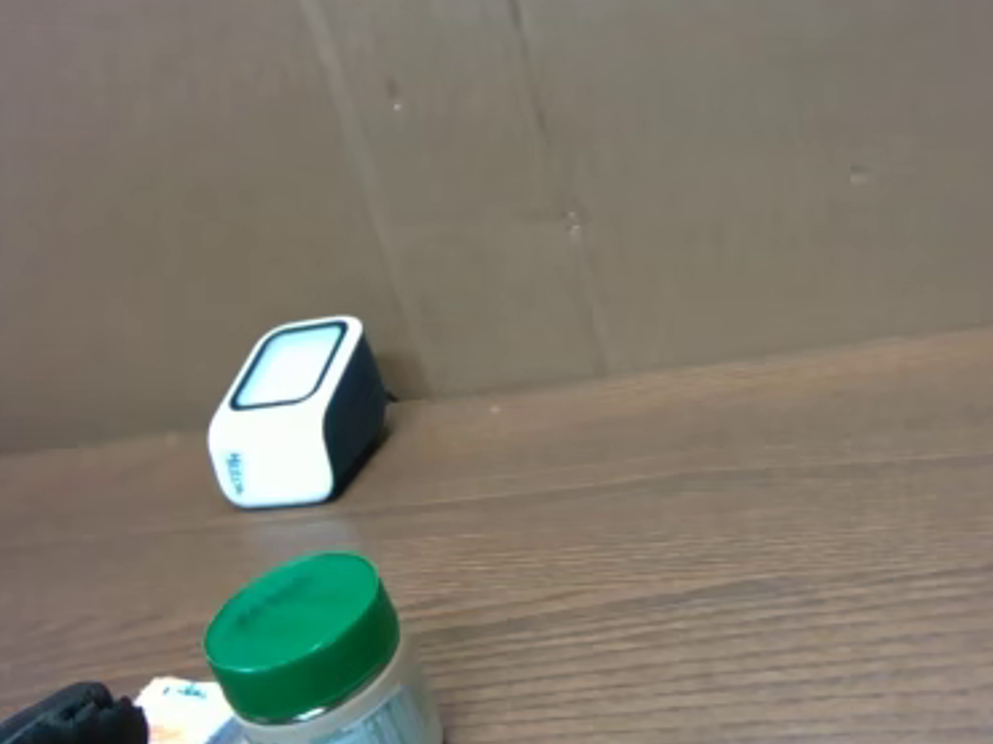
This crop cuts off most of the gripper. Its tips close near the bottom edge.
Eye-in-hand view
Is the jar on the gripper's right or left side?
left
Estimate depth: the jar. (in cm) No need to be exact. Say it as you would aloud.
twenty-nine centimetres
